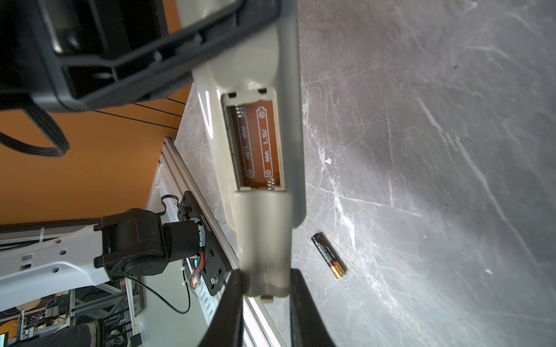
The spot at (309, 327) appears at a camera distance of 2.4 inches.
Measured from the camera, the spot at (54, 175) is 18.0 inches away.
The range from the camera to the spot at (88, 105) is 2.7 inches.
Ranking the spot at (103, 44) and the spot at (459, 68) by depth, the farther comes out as the spot at (459, 68).
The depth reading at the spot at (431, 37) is 6.3 inches.
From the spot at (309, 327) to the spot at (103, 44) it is 4.4 inches.
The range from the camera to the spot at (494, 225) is 5.1 inches.
